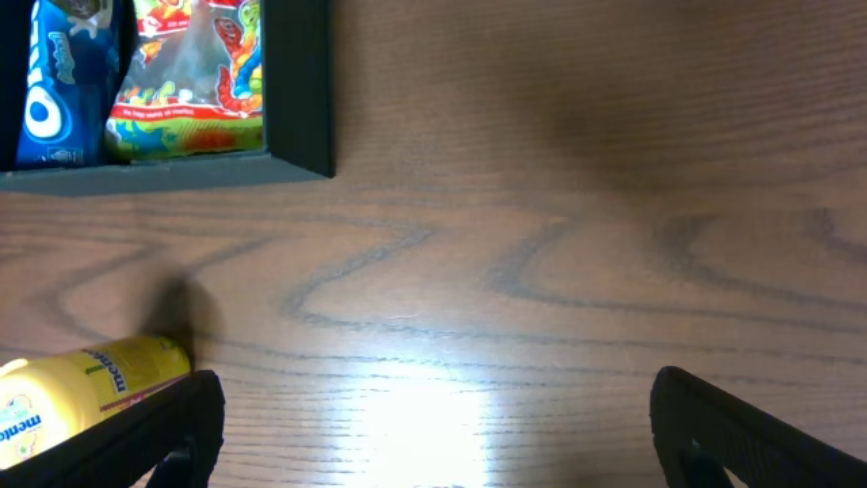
Input: how do i move the hand so it points straight at the blue Oreo pack, left/right and up/down
Output: Relative to where the gripper currently aims, the blue Oreo pack lies 218 millimetres left and 54 millimetres up.
Input: What distance along the pointing axis separates the jaws from the blue Oreo pack?
Output: The along-axis distance from the fingertips to the blue Oreo pack works out to 210 millimetres.
